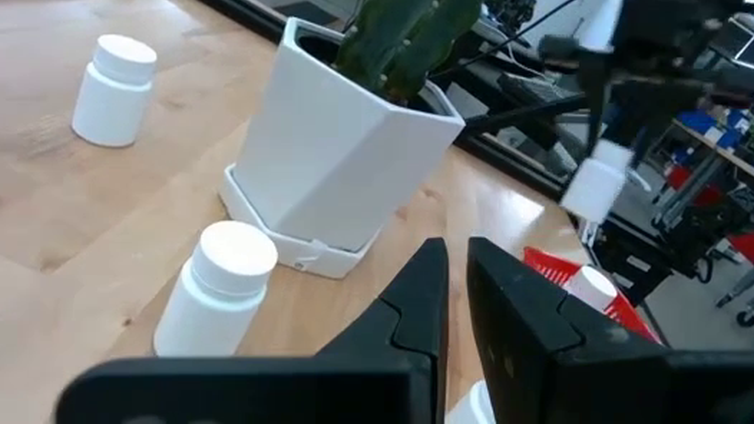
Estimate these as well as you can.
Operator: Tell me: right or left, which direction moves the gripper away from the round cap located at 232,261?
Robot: right
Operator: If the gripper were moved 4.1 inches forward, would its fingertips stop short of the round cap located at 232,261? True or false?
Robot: False
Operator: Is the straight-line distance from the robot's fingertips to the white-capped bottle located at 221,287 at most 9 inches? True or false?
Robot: True
